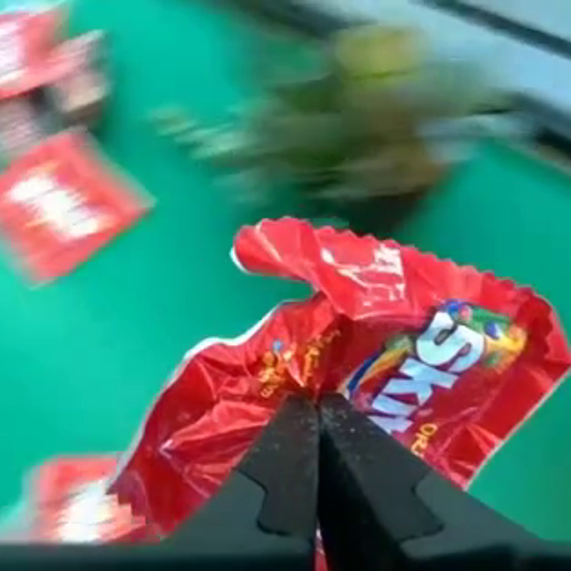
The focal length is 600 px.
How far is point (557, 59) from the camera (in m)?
0.40
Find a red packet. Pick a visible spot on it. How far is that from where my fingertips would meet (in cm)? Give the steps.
Where the fingertips would meet: pixel (315, 425), depth ≈ 10.9 cm
Red packet: pixel (57, 202), depth ≈ 35.5 cm
Ahead = object depth − fingertip depth = 35.5 − 10.9 = 24.6 cm
Right of the fingertips ≈ -13.1 cm
Down from the fingertips ≈ -9.1 cm
Total distance = √(ahead² + right² + down²) = √(24.6² + (-13.1)² + (-9.1)²) = 29.3 cm
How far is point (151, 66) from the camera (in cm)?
41.8
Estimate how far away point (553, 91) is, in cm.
38.1
